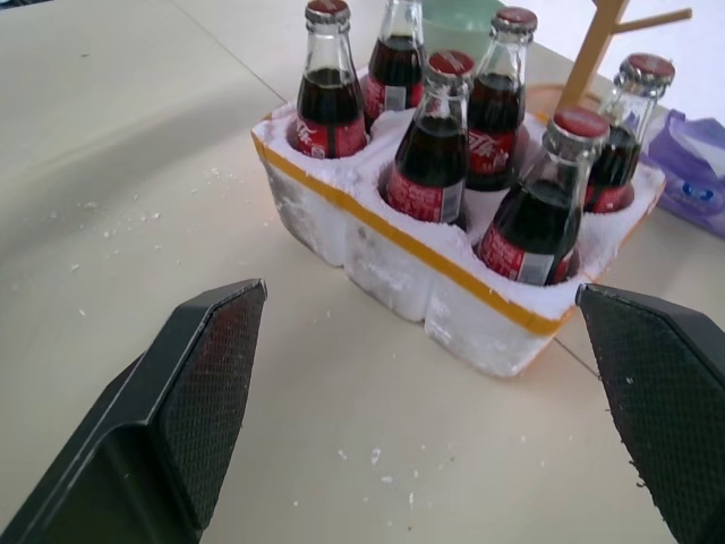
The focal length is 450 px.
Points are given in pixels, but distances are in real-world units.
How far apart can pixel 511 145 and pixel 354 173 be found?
0.120m

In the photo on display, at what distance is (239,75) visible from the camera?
22.37 inches

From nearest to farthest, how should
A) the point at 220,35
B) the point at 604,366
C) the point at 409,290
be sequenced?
1. the point at 604,366
2. the point at 409,290
3. the point at 220,35

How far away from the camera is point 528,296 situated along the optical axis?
0.816 ft

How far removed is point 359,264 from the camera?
0.331 meters

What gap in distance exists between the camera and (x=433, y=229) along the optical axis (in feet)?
0.910

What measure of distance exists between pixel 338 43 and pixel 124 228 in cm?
25.6

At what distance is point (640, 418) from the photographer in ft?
0.256

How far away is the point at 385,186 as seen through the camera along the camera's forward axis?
0.315 metres

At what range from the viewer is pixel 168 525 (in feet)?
0.206

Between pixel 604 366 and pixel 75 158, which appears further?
pixel 75 158

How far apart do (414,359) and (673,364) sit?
264mm

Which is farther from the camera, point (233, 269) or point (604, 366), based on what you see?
point (233, 269)

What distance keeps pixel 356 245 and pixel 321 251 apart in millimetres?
58

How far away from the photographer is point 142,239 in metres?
0.393

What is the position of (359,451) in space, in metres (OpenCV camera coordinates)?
(0.001, 0.117, 0.288)

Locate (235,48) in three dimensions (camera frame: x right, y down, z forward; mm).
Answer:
(-170, -311, 611)

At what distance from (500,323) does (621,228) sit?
0.357 ft

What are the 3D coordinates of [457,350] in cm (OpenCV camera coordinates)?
(7.1, 5.6, 31.8)

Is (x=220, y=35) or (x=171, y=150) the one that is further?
(x=220, y=35)

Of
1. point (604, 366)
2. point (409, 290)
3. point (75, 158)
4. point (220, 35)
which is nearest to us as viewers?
point (604, 366)

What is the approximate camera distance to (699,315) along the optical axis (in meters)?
0.073

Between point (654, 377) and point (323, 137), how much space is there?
0.273 metres
